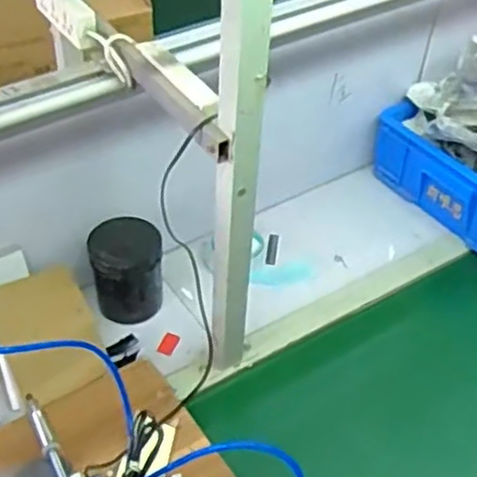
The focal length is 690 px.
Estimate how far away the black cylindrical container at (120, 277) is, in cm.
112.8
